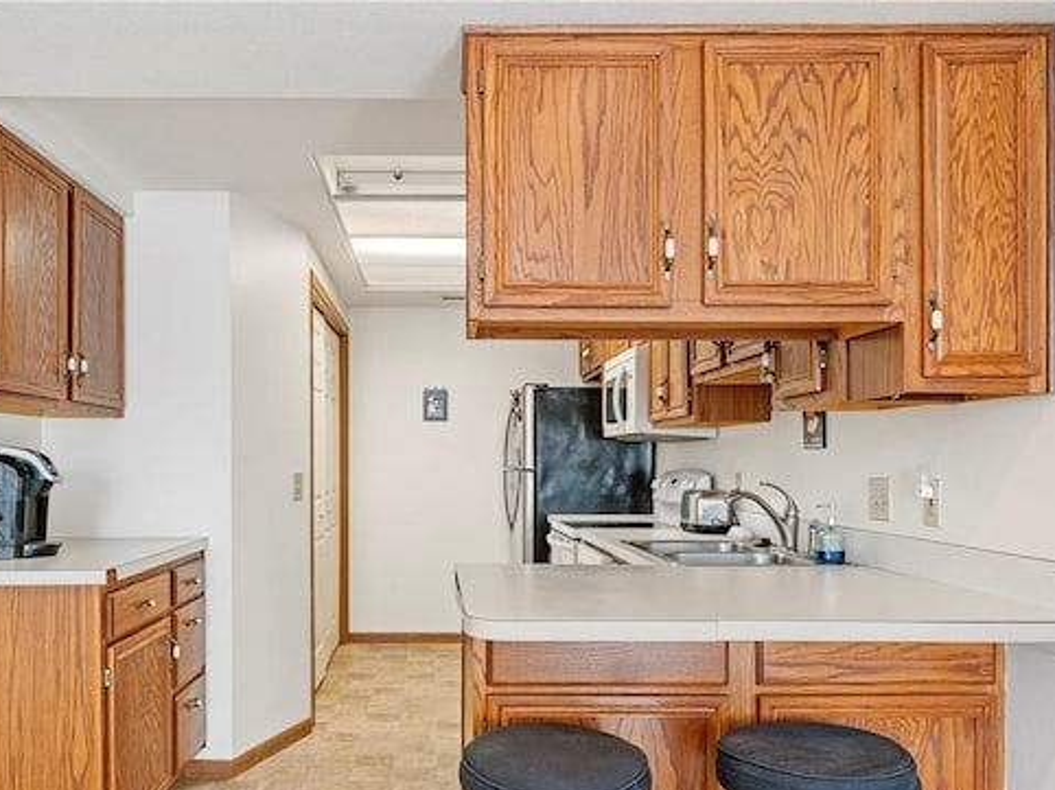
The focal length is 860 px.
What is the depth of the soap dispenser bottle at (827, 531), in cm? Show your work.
Edge pixels: (827, 504), (827, 564)
True span ~ 18.1 cm
Span in pixels = 564 - 504 = 60 px
Distance = focal length * true span / span in pixels = 860 * 18.1 / 60 = 259.4 cm
